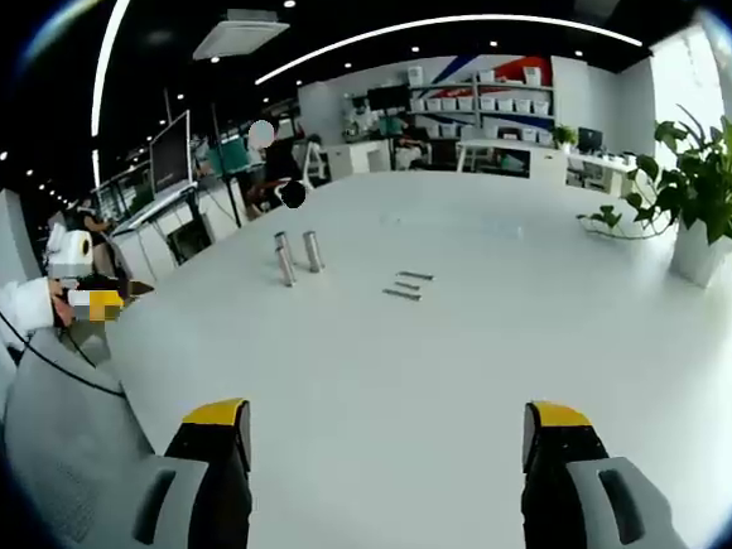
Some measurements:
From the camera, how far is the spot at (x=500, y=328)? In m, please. Approximately 0.261 metres.
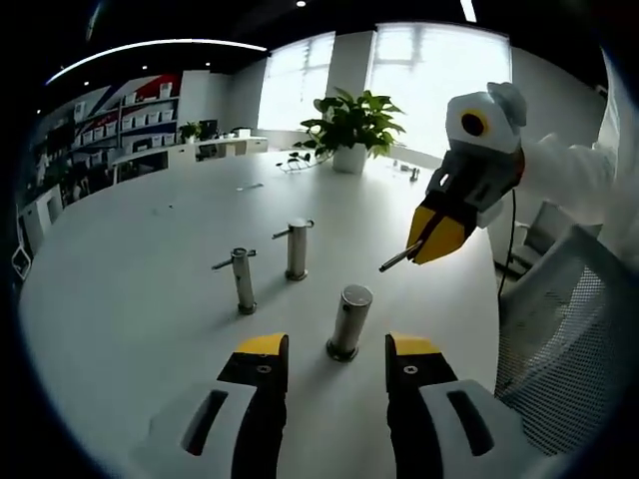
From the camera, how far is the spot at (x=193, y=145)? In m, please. Approximately 2.174 metres.
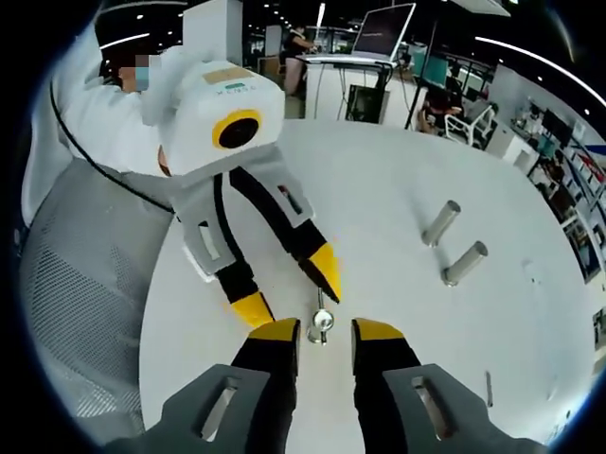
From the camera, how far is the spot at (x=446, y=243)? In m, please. Approximately 0.232 metres.
